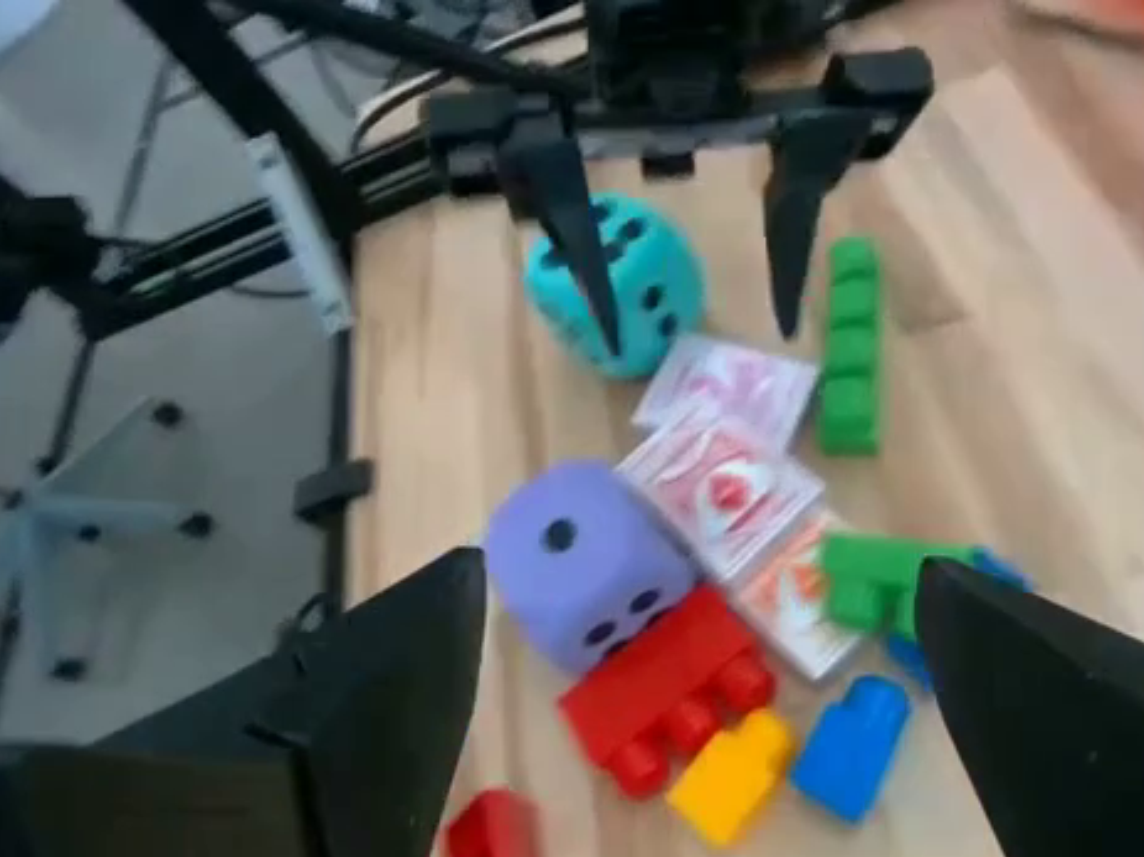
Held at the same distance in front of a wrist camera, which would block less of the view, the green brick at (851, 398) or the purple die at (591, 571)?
the green brick

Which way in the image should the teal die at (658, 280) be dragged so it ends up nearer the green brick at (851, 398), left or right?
right

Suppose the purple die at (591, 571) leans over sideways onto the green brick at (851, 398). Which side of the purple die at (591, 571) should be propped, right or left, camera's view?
right

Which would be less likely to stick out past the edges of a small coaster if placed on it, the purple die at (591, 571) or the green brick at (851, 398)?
the green brick

